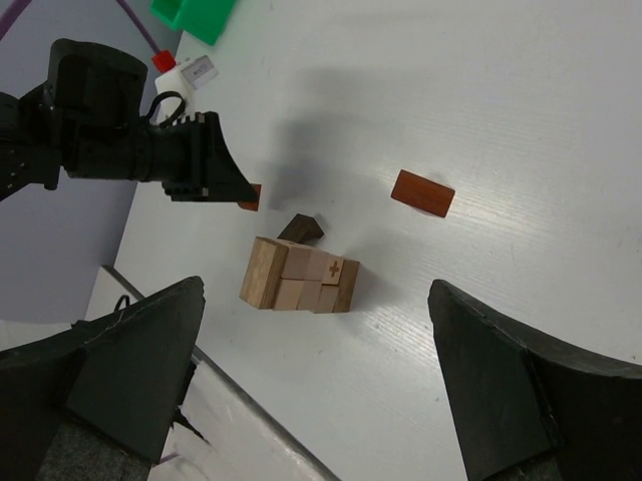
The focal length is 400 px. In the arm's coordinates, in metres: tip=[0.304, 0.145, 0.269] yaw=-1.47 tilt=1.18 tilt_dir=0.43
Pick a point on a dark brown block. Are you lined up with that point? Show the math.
Dark brown block: at (415, 190)
Spot straight below the gripper: (504, 302)
Gap right in the image ≈ -0.065 m
Gap up in the image ≈ 0.108 m
Image right, in the arm's axes = (cos(yaw), sin(yaw)) = (cos(-1.47), sin(-1.47)) = (0.101, -0.995)
Image up, in the arm's axes = (-sin(yaw), cos(yaw)) = (0.995, 0.101)
Move = gap right · image right + gap up · image up = -0.065 · (0.101, -0.995) + 0.108 · (0.995, 0.101) = (0.101, 0.076) m
Target = tip + move = (0.304, 0.145) + (0.101, 0.076) = (0.405, 0.221) m
Distance to move = √(0.101² + 0.076²) = 0.126 m
Lined up (within 0.02 m)? 0.126 ≥ 0.02, so no
